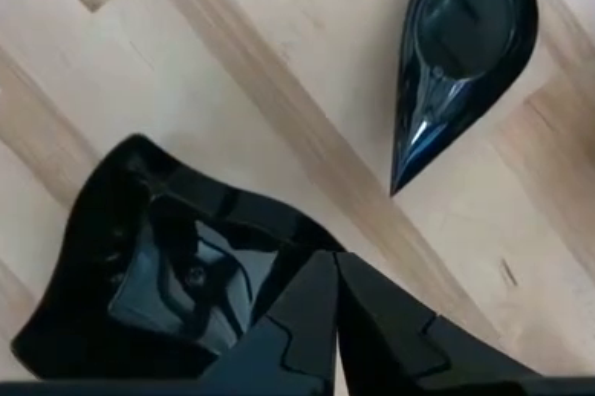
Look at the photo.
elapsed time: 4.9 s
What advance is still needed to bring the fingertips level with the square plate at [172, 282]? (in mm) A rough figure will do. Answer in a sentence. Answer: That'd be 66 mm.
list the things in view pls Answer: A wavy-edged black dish, a black teardrop-shaped item, dark gripper fingers and a wooden surface.
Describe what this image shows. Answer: A dark gripper is seen from above a light wooden surface, with a glossy black wavy-edged dish by its fingers and a black teardrop-shaped item farther off.
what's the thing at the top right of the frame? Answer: It's a glossy black teardrop-shaped item, like a small dish or spoon.
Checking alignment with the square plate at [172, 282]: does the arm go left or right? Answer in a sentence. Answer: I'm going with left.
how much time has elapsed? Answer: 4.9 s
